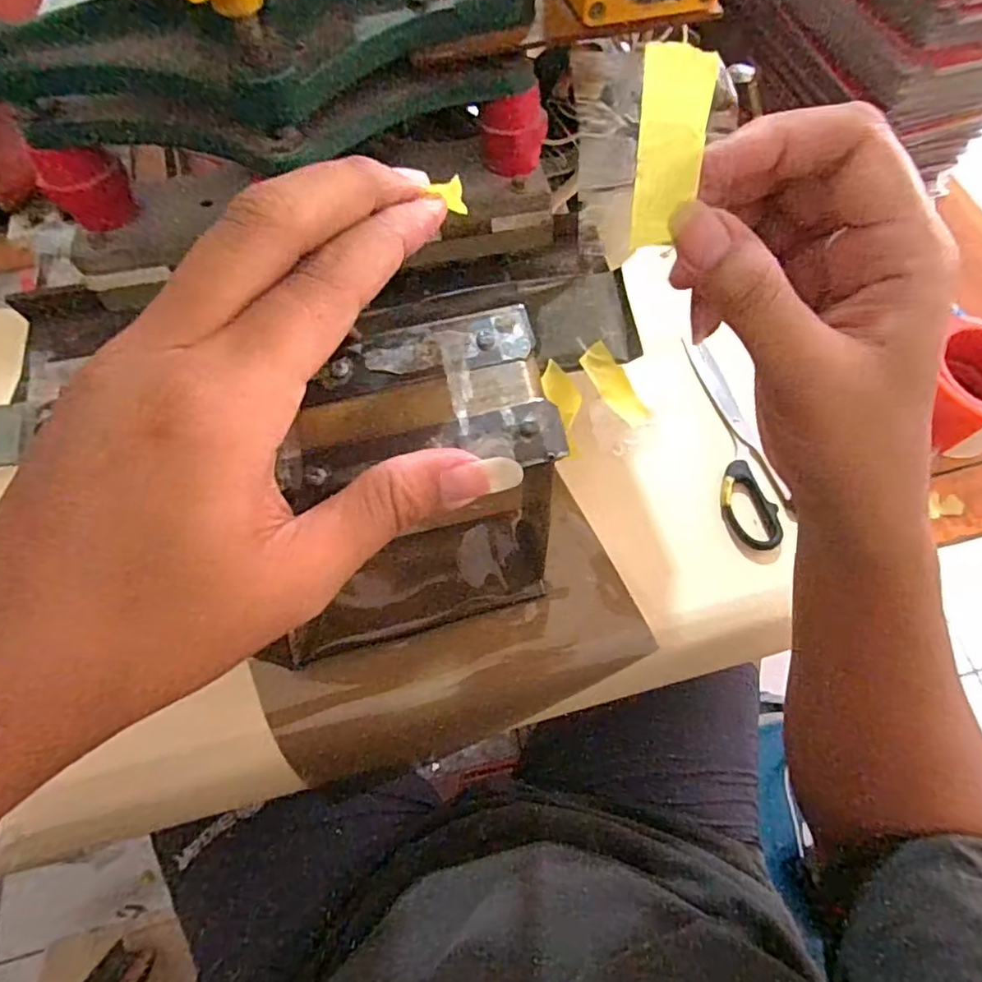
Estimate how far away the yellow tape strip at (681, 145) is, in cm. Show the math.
Endpoints: (683, 42), (665, 246)
Real size ≈ 6.2 cm
Apparent size = √((683 − 665)² + (246 − 42)²) = 205 px
Focal length ≈ 600 px
Depth = focal length × real size / apparent size = 600 × 6.2 / 205 = 18.1 cm
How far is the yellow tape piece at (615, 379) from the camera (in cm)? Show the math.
Endpoints: (590, 346), (640, 426)
Real size ≈ 6.1 cm
Apparent size = √((640 − 590)² + (426 − 346)²) = 94 px
Depth = focal length × real size / apparent size = 600 × 6.1 / 94 = 38.9 cm
